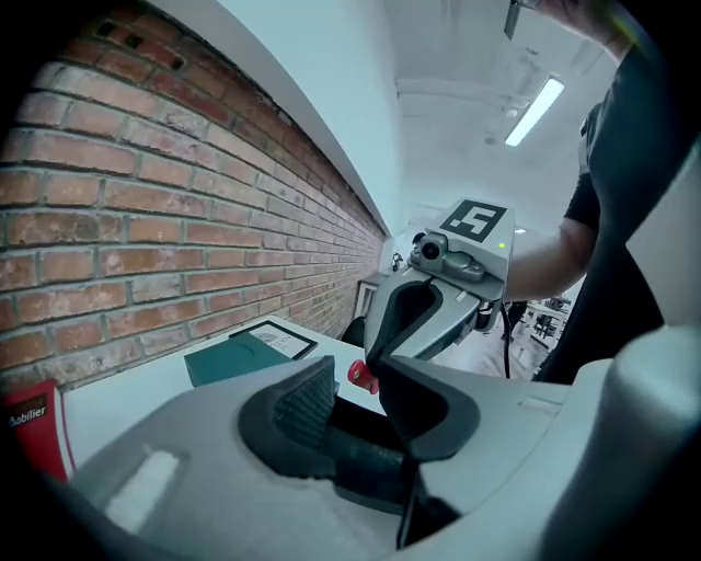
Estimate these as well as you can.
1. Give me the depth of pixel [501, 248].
10.9 cm
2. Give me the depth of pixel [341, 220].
102.8 cm
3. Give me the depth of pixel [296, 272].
70.1 cm
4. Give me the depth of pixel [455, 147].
196.2 cm
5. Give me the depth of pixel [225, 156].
28.7 cm
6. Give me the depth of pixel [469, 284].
13.0 cm
